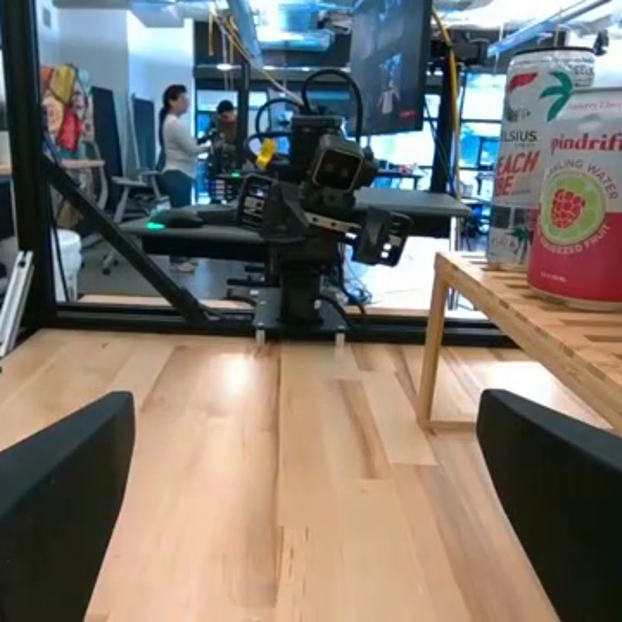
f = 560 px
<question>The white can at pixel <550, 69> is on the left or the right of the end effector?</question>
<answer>right</answer>
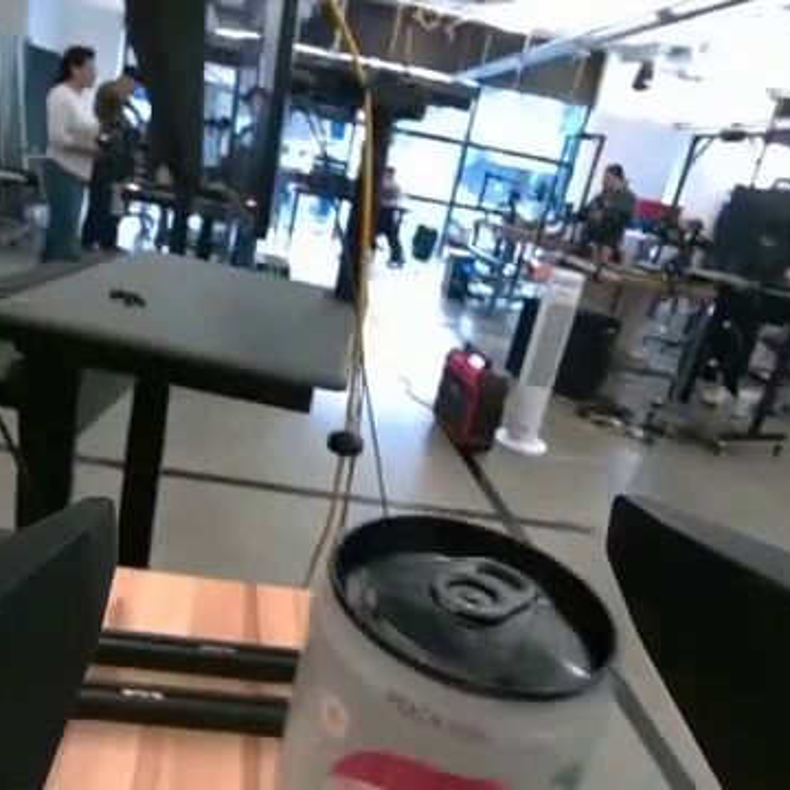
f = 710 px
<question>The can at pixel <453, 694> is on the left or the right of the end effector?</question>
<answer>right</answer>
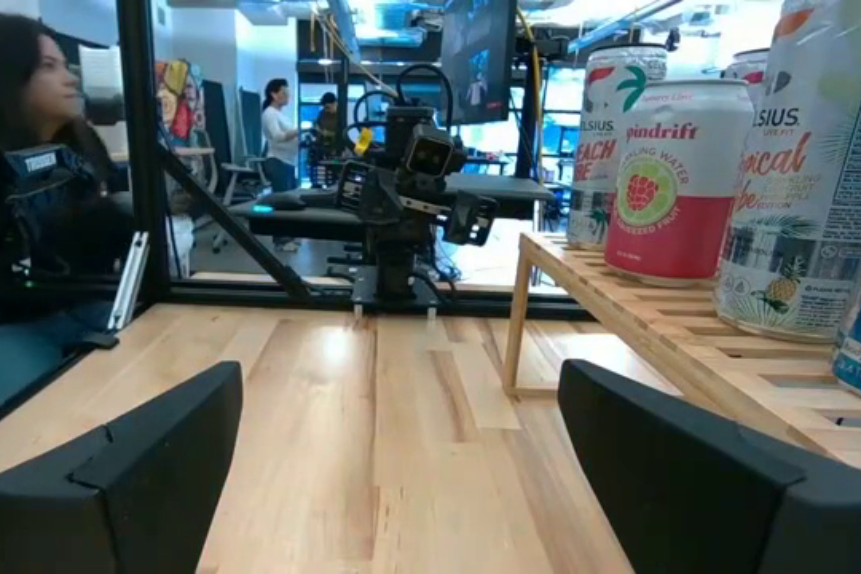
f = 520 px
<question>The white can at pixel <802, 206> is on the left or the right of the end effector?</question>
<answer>right</answer>
